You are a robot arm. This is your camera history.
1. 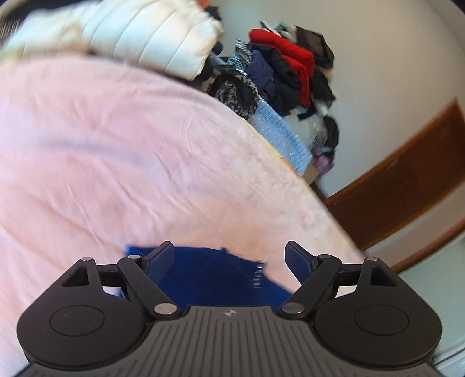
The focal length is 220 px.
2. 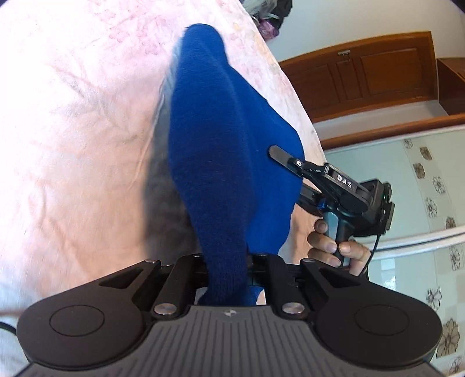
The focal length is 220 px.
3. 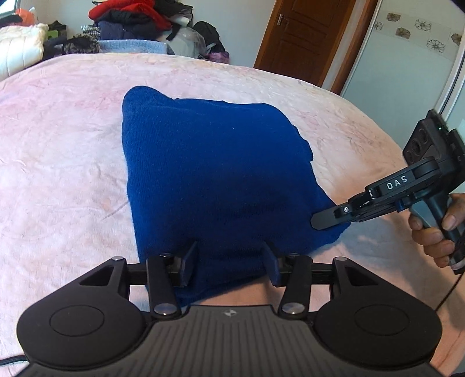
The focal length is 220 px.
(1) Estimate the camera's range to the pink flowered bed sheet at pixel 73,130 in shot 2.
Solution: Around 0.100 metres
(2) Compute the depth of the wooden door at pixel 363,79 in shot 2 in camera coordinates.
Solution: Around 1.798 metres
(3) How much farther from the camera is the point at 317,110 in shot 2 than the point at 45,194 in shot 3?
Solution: 2.201 metres
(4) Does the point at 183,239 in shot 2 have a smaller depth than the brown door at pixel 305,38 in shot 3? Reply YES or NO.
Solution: YES
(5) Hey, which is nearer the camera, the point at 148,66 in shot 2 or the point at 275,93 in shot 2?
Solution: The point at 148,66 in shot 2
